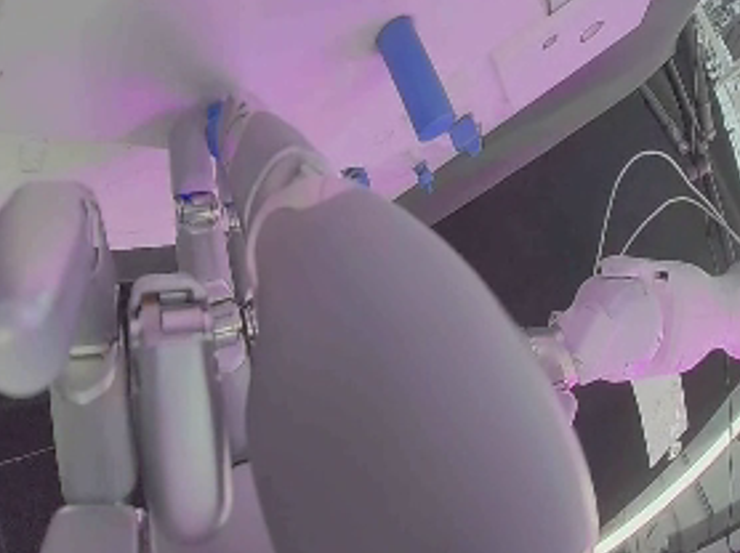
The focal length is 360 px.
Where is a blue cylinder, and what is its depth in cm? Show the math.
Pixel: (424, 97)
Edge pixels: (391, 23), (440, 135)
Span in pixels = sqrt((440 - 391)^2 + (135 - 23)^2) = 122 px
True span: about 4.2 cm
Distance from the camera = focal length * true span / span in pixels = 360 * 4.2 / 122 = 12.4 cm
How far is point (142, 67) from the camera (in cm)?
10.8
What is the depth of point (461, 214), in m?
0.77
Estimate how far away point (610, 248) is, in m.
0.63
